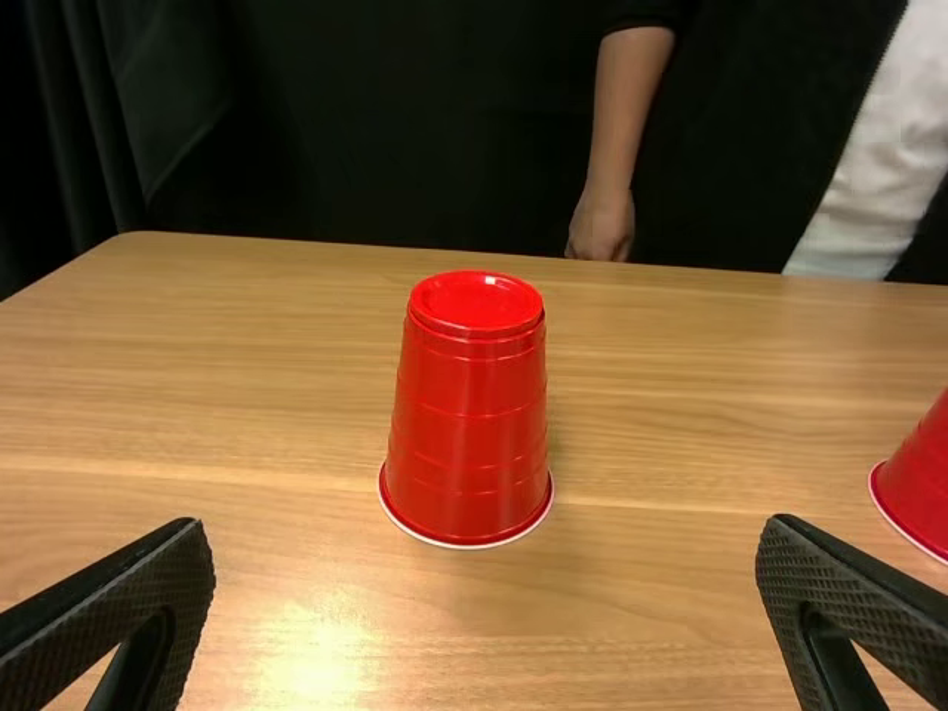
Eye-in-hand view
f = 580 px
Taking its longest dimension, the red plastic cup seen at <465, 482> measures about 13.5 centimetres.
The real width of the red plastic cup seen at <465, 482> is roughly 7.2 centimetres.
The estimated depth of the red plastic cup seen at <465, 482> from the camera is 27.3 centimetres.
